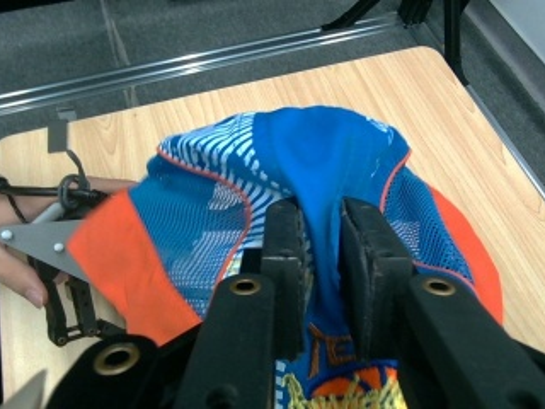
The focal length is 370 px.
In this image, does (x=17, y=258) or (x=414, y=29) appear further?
(x=414, y=29)

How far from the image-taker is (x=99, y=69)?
1.271 metres

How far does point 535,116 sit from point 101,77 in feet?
4.927

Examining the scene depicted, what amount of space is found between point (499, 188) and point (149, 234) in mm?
423

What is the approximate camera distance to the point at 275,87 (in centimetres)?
48.5

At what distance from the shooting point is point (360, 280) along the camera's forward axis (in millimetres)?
79

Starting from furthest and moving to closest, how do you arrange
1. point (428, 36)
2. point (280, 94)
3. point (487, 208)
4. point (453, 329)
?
1. point (428, 36)
2. point (280, 94)
3. point (487, 208)
4. point (453, 329)

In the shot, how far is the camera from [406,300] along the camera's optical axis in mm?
70

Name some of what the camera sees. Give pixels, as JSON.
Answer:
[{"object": "blue cap", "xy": [327, 161]}]

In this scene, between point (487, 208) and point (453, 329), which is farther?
point (487, 208)

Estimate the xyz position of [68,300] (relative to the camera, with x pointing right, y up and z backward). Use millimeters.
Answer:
(-181, -86, -335)

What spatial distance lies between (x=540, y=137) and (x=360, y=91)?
109.5 centimetres

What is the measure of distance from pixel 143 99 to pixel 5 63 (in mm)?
475

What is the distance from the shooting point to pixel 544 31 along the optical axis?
4.036 feet

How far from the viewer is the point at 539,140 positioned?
1.224m

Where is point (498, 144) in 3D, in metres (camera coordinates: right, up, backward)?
(0.293, 0.079, -0.466)

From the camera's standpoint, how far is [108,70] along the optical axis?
4.134 ft

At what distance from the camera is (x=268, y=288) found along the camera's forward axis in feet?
0.228
